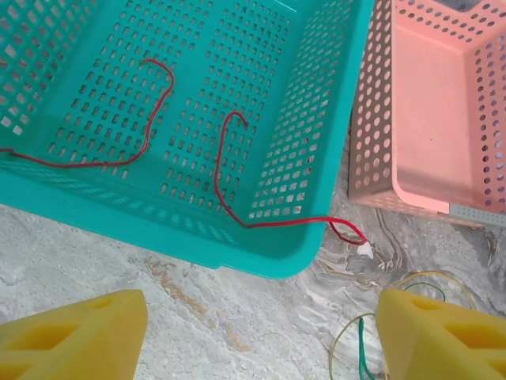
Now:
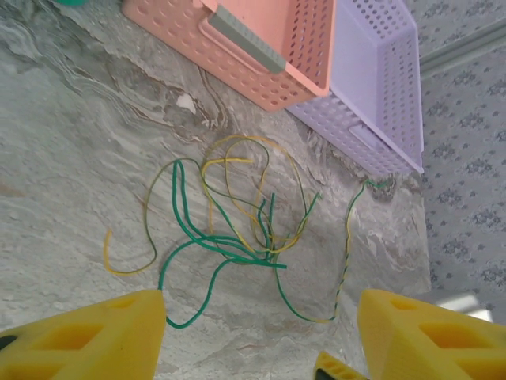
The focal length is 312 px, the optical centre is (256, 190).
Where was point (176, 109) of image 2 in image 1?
[356, 257]
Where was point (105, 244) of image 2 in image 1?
out of view
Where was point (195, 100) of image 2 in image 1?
[373, 245]
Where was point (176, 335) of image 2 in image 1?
out of view
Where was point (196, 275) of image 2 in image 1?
out of view
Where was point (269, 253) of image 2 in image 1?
out of view
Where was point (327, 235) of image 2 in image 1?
out of view
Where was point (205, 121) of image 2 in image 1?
[382, 264]
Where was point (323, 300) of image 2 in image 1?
out of view
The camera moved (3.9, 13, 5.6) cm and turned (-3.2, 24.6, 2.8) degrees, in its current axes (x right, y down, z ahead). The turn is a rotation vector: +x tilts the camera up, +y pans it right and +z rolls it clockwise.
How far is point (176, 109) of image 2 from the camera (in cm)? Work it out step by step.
Match in image 1: (356, 257)
Lens distortion: small
With the camera's turn undone = (356, 257) rotated by (3.2, -24.6, -2.8) degrees = (221, 235)
Shift in y = 235 − 109 = 126 px
Pixels from centre = 235 − 190 = 45 px
Depth = (focal length × move down − pixels from centre × move ahead) / shift = (312 × 13 − 45 × 5.6) / 126 = (4056 − 252) / 126 = 3804 / 126 = 30.2 cm
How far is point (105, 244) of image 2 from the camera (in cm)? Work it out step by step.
Match in image 1: out of view, so can't triangulate
Depth ≈ 23.6 cm
